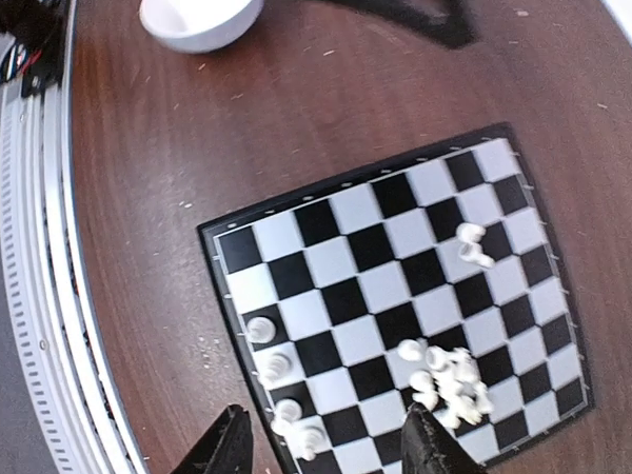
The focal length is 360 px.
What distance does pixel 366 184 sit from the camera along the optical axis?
0.900ft

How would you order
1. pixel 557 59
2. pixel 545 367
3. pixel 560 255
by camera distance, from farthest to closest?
pixel 557 59 → pixel 560 255 → pixel 545 367

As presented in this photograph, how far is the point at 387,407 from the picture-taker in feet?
0.82

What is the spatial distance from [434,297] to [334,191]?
112 millimetres

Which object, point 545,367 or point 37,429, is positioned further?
point 37,429

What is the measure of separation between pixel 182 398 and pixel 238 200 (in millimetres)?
181

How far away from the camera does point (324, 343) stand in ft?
0.85

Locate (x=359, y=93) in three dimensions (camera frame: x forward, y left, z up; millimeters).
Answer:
(302, -39, 129)

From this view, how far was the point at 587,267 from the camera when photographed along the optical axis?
0.878ft

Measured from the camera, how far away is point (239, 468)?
8.2cm

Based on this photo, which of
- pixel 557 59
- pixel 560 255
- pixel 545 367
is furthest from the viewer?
pixel 557 59

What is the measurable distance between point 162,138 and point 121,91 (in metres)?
0.09

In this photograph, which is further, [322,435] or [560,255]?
[560,255]

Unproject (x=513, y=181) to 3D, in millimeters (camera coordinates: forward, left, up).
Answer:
(266, -165, 46)

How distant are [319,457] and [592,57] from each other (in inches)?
19.82

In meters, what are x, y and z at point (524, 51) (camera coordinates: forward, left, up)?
(0.299, -0.220, 0.196)

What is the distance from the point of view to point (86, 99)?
0.33 m

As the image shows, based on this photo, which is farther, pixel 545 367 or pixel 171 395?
pixel 171 395

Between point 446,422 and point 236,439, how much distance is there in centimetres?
22.5

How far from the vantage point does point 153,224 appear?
0.30 m

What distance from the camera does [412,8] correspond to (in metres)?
0.12

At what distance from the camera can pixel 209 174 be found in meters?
0.30

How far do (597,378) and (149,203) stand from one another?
0.46 m
